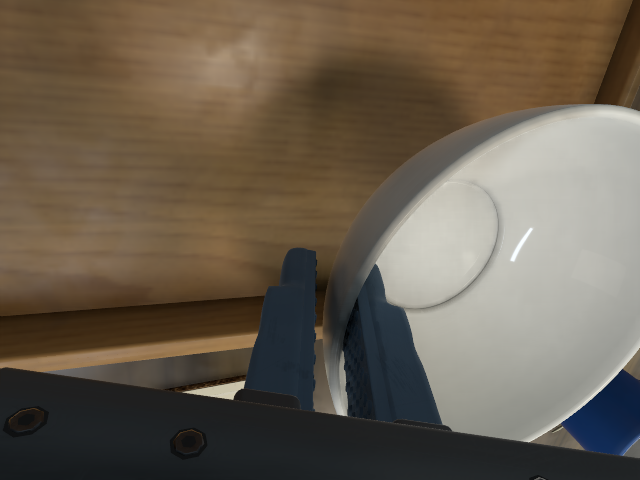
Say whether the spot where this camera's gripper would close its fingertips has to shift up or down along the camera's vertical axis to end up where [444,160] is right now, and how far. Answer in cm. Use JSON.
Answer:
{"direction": "up", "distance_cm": 3.5}

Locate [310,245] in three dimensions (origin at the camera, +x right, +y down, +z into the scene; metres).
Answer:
(-0.006, 0.003, 0.256)

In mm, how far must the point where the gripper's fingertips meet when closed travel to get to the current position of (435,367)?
90

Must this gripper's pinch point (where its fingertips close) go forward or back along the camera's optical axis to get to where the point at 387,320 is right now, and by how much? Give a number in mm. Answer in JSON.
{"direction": "back", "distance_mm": 39}

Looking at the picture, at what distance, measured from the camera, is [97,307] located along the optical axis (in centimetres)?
23.1

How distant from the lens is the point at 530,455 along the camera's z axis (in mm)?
64

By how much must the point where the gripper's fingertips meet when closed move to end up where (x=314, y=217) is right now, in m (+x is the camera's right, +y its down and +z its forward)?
(-0.006, -0.027, 0.096)

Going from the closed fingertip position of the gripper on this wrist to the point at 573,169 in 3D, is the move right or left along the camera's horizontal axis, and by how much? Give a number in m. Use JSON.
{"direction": "right", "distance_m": 0.100}

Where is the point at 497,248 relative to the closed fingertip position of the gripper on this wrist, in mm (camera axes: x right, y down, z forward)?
(86, -9, 55)

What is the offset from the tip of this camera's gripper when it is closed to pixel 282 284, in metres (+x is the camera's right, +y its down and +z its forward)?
(-0.014, 0.000, -0.028)

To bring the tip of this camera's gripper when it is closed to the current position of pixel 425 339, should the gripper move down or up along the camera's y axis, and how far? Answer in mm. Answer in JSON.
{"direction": "down", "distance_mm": 36}

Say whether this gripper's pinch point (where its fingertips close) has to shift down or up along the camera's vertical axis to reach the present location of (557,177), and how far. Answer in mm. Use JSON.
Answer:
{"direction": "up", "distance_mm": 40}

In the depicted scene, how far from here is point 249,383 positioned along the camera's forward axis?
3.28 inches

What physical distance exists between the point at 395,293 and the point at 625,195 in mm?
103

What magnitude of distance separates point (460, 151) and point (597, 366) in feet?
0.468

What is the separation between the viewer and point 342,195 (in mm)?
247

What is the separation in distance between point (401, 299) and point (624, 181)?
10.4cm

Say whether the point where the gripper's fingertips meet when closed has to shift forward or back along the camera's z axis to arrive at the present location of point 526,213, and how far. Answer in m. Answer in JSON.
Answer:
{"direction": "forward", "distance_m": 0.042}

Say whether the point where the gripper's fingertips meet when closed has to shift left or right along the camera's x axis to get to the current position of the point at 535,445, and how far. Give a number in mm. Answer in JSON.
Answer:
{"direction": "right", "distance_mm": 31}

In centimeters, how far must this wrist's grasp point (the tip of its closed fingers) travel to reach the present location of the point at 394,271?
5.5
